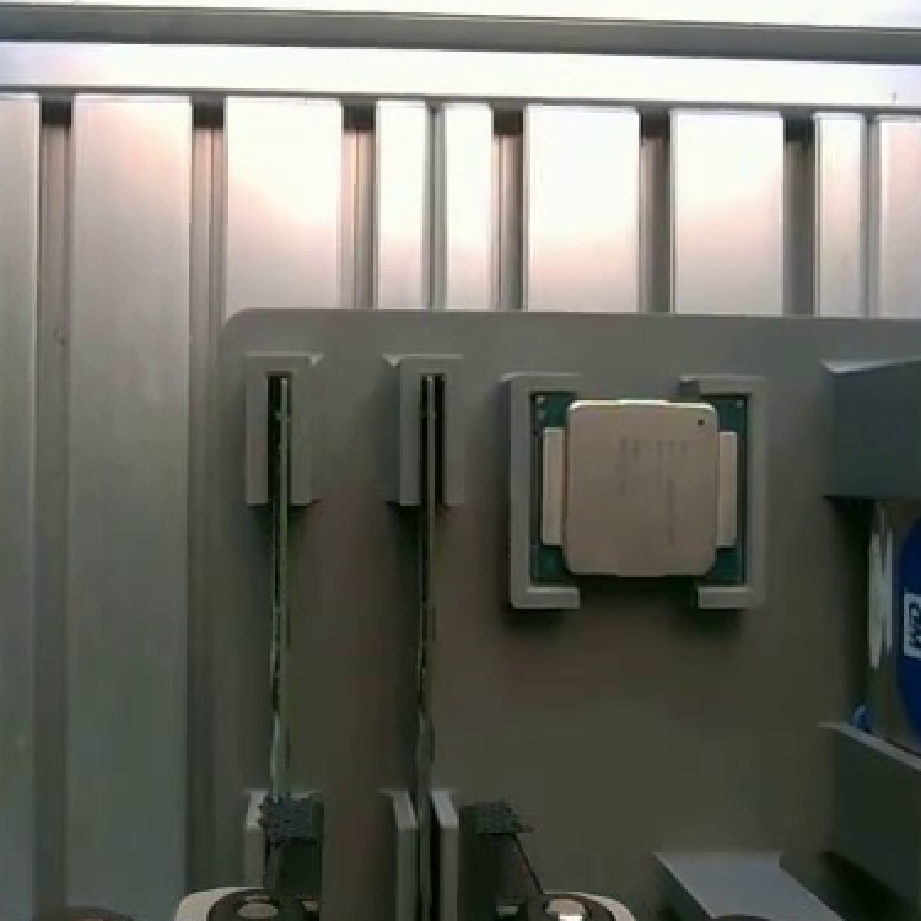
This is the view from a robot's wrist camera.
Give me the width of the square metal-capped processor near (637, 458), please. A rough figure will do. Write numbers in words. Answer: four centimetres
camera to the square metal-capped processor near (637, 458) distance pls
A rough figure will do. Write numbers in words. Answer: twenty-four centimetres
